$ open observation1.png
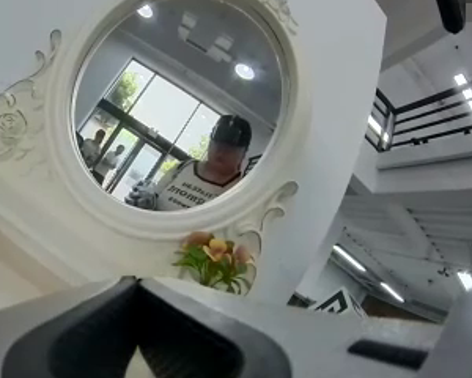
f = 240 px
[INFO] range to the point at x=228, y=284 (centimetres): 38.9
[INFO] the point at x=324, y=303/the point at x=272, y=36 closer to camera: point at x=324, y=303
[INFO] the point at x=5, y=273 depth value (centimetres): 23.2
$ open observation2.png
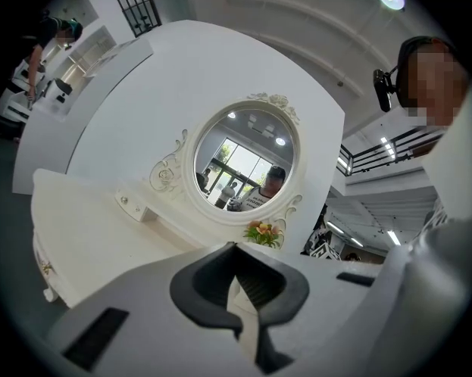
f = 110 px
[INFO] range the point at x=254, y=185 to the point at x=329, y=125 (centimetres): 65.5
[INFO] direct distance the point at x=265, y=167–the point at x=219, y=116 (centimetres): 34.4
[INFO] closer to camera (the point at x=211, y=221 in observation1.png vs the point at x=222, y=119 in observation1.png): point at x=211, y=221 in observation1.png
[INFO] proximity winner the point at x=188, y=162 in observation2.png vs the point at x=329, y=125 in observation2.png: point at x=188, y=162 in observation2.png
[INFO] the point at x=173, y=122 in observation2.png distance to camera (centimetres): 48.0
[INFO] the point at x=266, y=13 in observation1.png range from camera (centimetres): 53.6
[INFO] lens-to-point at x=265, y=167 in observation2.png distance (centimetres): 52.4
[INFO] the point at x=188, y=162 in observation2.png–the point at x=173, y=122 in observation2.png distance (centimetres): 23.7
